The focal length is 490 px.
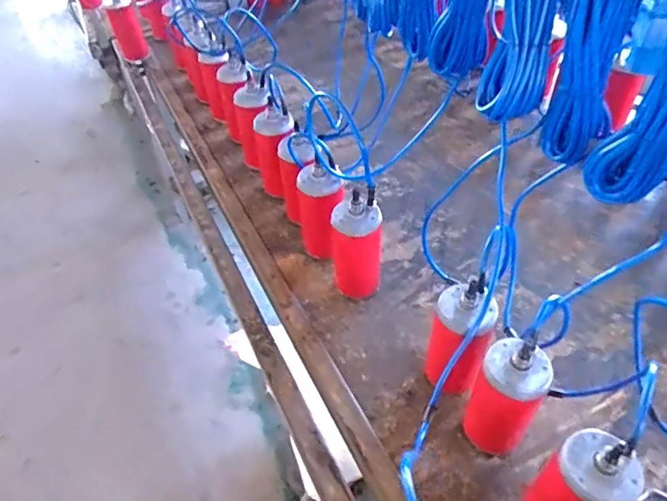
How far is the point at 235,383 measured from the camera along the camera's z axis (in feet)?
5.041

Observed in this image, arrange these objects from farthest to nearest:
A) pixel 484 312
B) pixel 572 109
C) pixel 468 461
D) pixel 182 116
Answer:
pixel 182 116
pixel 468 461
pixel 484 312
pixel 572 109

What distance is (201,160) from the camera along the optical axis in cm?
106.0

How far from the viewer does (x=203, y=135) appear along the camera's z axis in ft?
3.608

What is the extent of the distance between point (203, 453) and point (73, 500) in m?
0.382

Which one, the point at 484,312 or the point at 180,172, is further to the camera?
the point at 180,172

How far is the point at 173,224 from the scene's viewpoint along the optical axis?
2.076m

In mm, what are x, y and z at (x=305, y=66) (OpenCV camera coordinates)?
(-92, -597, 1582)

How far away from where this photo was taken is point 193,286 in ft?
5.903

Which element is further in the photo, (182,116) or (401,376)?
(182,116)

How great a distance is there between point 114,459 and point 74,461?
131 millimetres

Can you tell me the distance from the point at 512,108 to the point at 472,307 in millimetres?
238

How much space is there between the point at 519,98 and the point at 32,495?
1648 mm

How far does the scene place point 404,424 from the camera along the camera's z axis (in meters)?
0.680

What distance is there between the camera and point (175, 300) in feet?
5.821

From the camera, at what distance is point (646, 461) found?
0.628 metres

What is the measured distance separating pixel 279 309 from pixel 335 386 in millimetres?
183

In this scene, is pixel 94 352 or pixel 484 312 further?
pixel 94 352

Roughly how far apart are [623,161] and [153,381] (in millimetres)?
1514

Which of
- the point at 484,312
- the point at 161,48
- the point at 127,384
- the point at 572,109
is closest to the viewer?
the point at 572,109

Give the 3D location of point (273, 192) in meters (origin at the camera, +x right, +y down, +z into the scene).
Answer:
(-0.117, -0.114, 0.959)

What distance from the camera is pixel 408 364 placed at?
2.418 feet

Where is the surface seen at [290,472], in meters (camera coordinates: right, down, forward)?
(-0.117, 0.612, 1.342)
